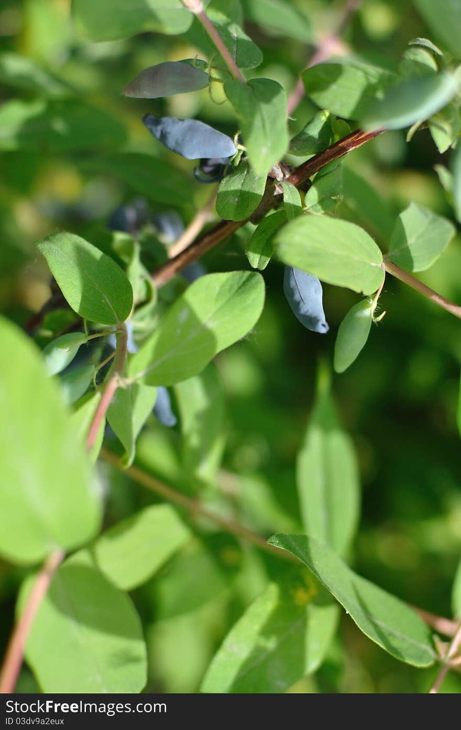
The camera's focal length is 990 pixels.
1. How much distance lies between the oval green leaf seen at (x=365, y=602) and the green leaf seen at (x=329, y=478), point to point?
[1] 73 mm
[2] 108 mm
1
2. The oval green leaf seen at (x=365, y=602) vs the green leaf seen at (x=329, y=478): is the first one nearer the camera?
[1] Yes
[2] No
1
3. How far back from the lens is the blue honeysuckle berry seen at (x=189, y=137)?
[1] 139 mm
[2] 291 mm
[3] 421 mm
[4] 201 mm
4
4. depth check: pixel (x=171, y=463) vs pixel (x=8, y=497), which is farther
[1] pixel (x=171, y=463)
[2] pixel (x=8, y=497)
1
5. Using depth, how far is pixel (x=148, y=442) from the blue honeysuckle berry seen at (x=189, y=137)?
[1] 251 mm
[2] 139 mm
2
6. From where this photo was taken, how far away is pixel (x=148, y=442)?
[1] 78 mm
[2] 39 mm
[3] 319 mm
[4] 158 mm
3
